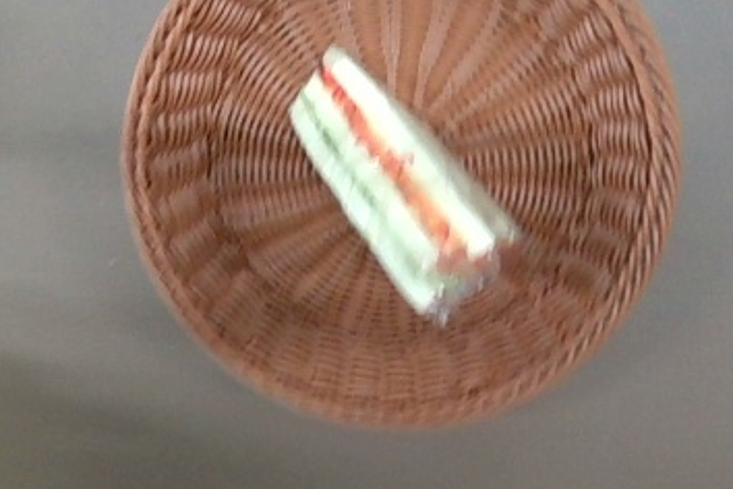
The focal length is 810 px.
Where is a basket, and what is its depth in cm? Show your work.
Pixel: (597, 291)
Opposite edges: (123, 152), (678, 152)
Size in pixels = 678 - 123 = 555 px
Real size ≈ 28.9 cm
Depth = focal length × real size / size in pixels = 810 × 28.9 / 555 = 42.2 cm
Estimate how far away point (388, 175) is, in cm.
38.5
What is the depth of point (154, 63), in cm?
41.4
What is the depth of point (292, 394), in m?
0.47
